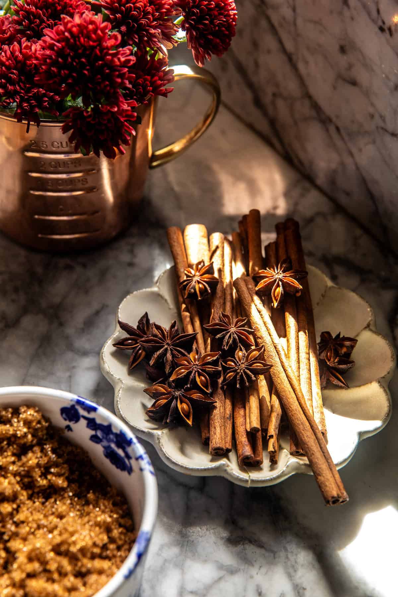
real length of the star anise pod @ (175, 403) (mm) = 32
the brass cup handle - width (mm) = 32
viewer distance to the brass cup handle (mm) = 511
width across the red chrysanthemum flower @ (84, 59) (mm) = 41
